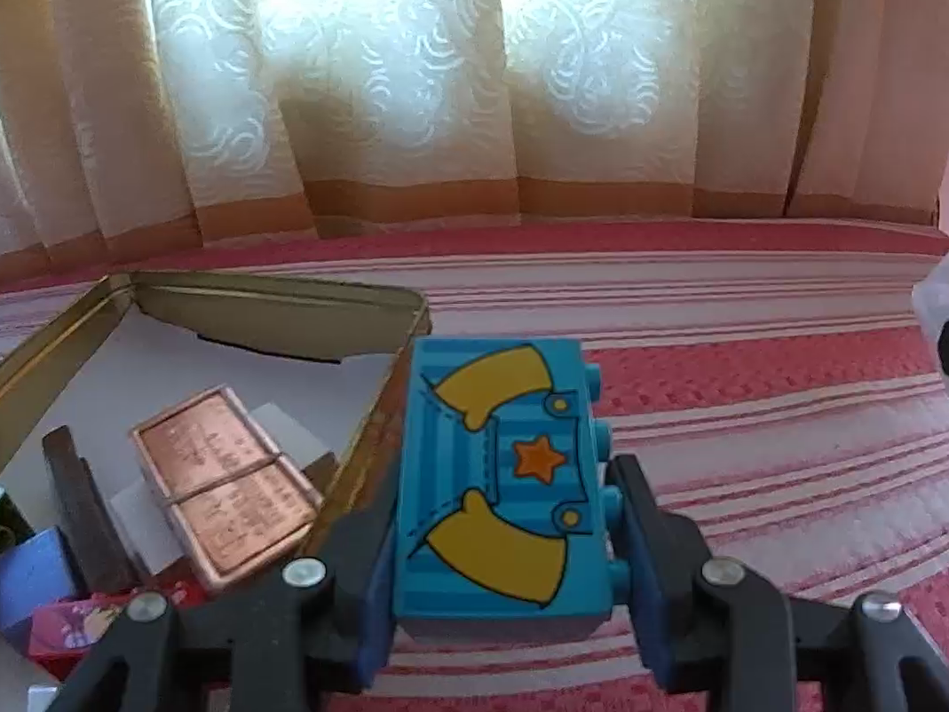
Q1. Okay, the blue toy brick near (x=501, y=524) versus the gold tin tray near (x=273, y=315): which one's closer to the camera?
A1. The blue toy brick is in front.

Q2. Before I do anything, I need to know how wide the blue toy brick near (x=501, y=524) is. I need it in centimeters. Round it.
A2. I'd say 4 centimeters.

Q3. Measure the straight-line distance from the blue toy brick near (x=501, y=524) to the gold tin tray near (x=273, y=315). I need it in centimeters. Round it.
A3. Around 20 centimeters.

